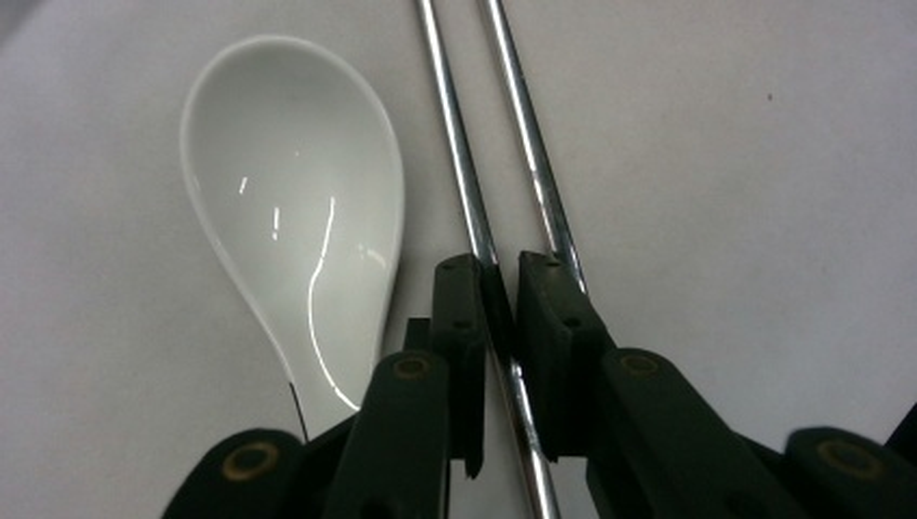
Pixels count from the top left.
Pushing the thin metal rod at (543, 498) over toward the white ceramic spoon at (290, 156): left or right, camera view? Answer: left
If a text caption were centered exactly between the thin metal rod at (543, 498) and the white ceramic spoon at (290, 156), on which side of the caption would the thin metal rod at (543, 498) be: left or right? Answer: right
